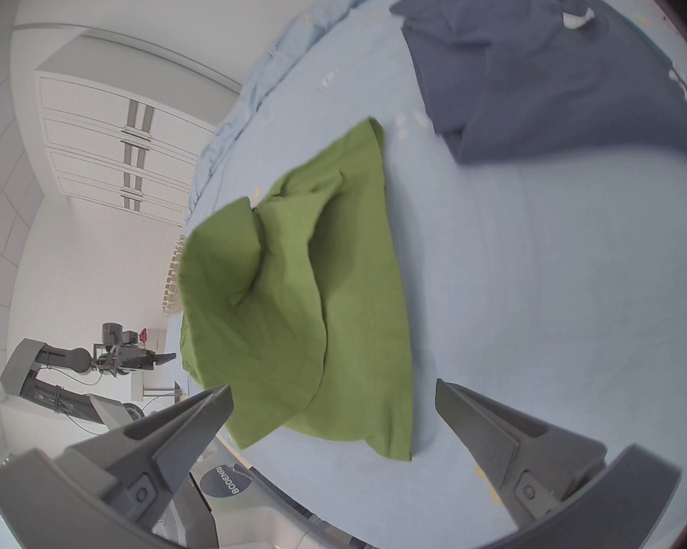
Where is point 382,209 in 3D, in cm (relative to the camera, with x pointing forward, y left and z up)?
(14.8, -2.7, 4.6)

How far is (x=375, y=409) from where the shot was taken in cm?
11.5

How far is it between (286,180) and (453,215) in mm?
189

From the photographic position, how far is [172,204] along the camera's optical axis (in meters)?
1.76

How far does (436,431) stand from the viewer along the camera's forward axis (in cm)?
10.0

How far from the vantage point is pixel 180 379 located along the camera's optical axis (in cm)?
54.8

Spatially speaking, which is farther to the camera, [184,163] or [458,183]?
[184,163]

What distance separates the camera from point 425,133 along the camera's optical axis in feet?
0.48

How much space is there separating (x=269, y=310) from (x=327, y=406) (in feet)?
0.35

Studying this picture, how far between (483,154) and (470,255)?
6.0cm

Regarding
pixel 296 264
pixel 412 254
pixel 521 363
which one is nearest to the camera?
pixel 521 363

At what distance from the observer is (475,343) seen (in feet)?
0.33

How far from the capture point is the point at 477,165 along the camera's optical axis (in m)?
0.12

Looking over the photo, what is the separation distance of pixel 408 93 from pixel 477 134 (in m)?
0.11

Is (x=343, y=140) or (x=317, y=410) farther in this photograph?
(x=343, y=140)

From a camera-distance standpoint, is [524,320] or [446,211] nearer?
[524,320]

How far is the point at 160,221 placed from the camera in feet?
6.91

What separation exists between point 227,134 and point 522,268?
98.7cm

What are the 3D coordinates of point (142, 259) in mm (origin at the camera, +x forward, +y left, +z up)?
(2062, 2527, 215)

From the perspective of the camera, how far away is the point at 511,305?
0.305ft

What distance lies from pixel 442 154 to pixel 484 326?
0.12 meters

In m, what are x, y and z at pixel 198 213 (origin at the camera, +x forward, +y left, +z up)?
(0.871, 0.675, 0.293)

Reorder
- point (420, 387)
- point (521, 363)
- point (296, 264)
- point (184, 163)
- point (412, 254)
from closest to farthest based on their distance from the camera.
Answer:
point (521, 363), point (420, 387), point (412, 254), point (296, 264), point (184, 163)
